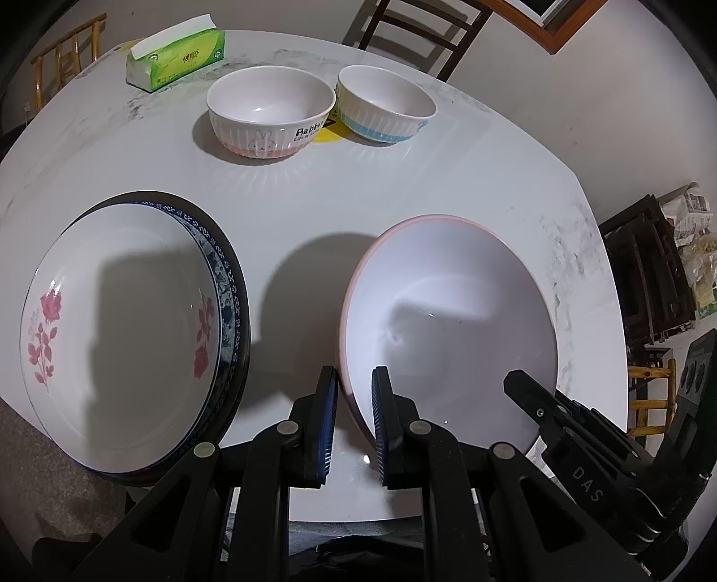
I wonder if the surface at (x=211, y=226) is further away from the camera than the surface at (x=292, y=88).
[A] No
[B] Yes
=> A
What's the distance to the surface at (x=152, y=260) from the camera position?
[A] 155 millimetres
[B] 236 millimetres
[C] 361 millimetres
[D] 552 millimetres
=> A
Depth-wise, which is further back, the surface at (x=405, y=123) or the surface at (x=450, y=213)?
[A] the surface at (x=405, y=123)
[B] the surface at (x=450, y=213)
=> B
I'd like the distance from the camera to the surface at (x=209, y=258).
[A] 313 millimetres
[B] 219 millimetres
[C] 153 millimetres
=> C
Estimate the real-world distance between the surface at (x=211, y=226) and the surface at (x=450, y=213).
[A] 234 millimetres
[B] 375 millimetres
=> A
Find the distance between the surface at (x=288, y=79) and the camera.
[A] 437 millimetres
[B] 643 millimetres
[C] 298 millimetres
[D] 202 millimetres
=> D
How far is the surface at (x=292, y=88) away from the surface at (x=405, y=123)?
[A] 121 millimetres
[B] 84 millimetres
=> A
